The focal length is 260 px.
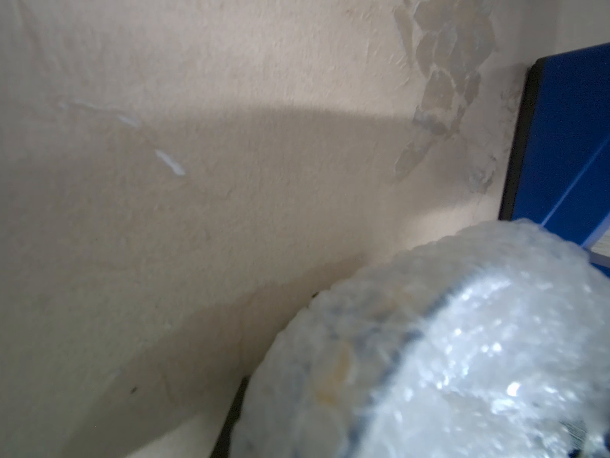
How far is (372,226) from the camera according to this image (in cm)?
12.5

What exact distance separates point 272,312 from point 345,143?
0.069 metres

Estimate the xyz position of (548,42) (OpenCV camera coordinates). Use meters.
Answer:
(0.171, -0.123, 0.197)

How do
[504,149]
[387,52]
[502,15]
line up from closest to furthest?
[387,52]
[502,15]
[504,149]

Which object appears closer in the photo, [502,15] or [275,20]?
[275,20]

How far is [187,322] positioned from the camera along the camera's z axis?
3.12 inches

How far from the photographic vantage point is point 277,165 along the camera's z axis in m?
0.087

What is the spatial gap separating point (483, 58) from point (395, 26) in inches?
3.13

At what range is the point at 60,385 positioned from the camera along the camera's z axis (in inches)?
2.46

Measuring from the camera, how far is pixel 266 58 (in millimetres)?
77

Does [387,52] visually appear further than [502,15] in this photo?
No

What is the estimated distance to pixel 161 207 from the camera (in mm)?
68

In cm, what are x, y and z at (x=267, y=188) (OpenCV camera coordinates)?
(-1.3, -1.3, 8.7)

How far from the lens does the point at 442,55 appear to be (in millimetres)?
131

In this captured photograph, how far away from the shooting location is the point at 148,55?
0.059 meters

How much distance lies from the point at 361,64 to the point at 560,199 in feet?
0.656

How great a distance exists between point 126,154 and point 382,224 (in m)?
0.109
